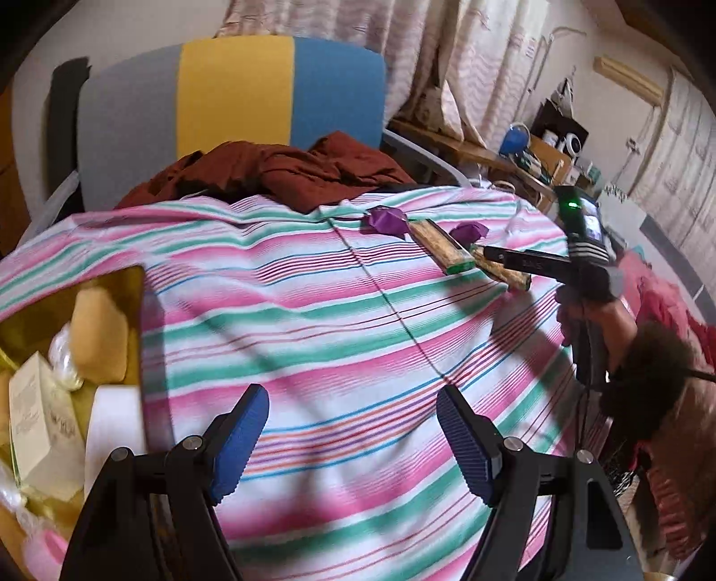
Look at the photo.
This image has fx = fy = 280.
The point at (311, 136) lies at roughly 80 centimeters from the camera.
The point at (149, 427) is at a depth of 11 centimeters.
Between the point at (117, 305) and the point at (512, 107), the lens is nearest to the point at (117, 305).
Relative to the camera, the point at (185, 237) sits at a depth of 28 centimeters.
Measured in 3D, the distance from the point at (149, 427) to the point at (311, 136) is 96 centimeters.
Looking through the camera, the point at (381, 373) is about 21 centimeters away.
